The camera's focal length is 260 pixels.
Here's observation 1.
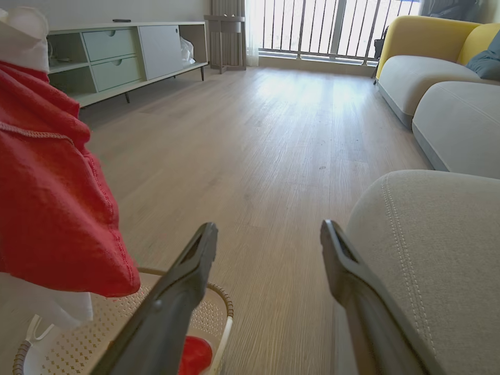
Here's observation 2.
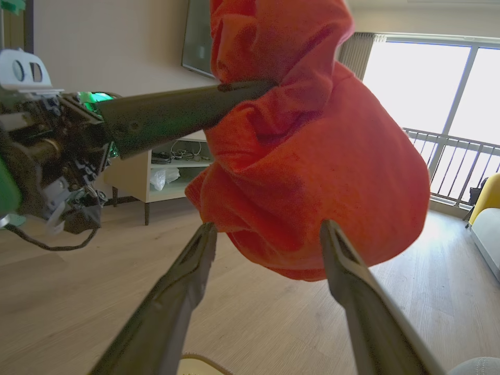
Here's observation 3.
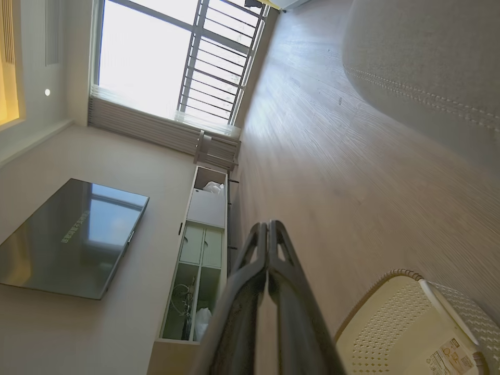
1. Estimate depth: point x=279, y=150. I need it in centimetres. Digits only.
175.7
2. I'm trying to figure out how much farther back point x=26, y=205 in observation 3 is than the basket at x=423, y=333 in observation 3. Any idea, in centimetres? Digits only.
170.6
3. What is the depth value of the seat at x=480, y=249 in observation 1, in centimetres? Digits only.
26.6
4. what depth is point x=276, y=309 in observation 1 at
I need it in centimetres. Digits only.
60.4
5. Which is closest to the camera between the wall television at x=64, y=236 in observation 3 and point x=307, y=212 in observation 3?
point x=307, y=212 in observation 3
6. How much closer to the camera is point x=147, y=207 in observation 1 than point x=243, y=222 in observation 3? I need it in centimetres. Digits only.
131.1
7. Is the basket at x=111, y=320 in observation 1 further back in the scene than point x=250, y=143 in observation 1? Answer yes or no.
No
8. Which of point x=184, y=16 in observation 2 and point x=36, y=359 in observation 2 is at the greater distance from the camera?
point x=184, y=16 in observation 2
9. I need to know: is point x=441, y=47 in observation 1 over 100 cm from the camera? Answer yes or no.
Yes
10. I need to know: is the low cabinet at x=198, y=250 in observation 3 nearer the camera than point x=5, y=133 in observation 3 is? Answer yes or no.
Yes
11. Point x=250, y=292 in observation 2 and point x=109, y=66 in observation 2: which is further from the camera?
point x=109, y=66 in observation 2
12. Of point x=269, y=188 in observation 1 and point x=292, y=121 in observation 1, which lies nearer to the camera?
point x=269, y=188 in observation 1
